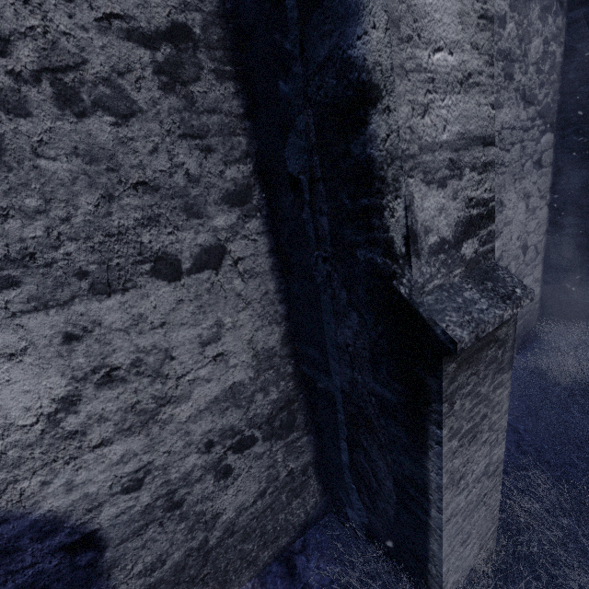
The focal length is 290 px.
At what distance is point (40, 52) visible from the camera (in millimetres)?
1240

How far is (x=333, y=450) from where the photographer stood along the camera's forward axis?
2303 mm

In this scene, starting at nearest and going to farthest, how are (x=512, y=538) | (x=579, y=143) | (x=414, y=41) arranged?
(x=414, y=41)
(x=512, y=538)
(x=579, y=143)

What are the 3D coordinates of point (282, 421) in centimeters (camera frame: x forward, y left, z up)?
(229, 9, -99)

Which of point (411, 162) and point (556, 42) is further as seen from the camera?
point (556, 42)

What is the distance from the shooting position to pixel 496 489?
1786 mm

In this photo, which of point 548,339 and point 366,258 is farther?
point 548,339

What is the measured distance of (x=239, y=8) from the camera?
5.00 ft

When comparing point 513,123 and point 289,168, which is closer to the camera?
point 289,168

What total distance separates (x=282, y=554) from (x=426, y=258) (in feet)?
9.32

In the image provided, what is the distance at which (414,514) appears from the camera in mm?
1643

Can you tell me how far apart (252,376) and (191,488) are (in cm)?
83

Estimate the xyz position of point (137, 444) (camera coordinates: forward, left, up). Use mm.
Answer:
(1744, 929, -886)

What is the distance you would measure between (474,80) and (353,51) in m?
0.51

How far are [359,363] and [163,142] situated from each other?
157 centimetres

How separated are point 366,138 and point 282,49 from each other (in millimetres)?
667

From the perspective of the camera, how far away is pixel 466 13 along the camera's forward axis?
108 centimetres

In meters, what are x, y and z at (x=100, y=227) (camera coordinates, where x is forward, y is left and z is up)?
(1.46, 0.96, 0.33)

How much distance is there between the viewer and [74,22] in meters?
1.28

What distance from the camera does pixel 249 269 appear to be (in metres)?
1.92

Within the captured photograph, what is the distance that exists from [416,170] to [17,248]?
1.71 meters

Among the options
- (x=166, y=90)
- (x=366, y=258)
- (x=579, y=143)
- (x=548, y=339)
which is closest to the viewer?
(x=366, y=258)

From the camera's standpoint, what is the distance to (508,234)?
3625 millimetres
